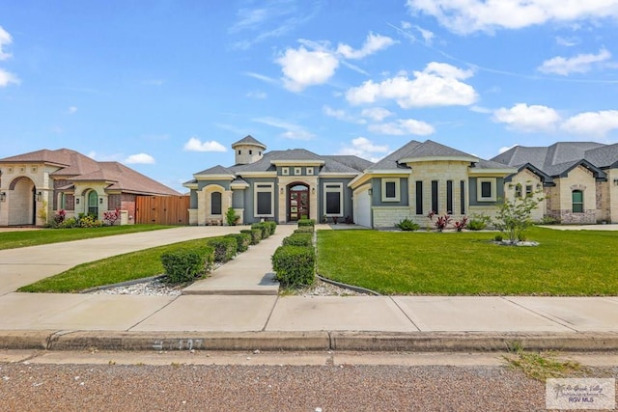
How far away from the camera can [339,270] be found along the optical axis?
23.9 feet

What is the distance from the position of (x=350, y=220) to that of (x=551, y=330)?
21.6 metres

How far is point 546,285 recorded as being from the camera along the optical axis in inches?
241

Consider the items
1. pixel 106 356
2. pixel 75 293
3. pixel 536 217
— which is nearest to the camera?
pixel 106 356

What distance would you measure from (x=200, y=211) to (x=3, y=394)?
2261 cm

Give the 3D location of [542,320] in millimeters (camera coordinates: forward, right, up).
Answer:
(4367, 3138, -1546)

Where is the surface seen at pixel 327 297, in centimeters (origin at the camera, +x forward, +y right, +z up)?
(555, 32, -157)

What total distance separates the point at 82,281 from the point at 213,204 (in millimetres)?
18929

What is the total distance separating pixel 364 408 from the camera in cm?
265

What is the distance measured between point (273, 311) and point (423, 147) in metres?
18.6

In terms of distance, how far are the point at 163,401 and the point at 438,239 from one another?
12.5m

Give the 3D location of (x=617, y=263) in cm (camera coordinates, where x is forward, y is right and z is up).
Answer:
(796, 756, -142)

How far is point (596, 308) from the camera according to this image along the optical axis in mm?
4887

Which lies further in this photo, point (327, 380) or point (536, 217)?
point (536, 217)

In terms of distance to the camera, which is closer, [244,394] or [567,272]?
[244,394]

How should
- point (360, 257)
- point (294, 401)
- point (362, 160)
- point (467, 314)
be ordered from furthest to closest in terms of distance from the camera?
point (362, 160)
point (360, 257)
point (467, 314)
point (294, 401)

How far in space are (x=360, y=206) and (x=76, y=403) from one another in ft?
70.6

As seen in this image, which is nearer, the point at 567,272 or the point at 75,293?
the point at 75,293

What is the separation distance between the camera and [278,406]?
8.86ft

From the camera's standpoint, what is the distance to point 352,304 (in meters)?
5.12

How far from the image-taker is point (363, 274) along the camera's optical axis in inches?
273

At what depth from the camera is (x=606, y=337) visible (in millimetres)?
3828

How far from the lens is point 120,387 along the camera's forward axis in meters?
3.02
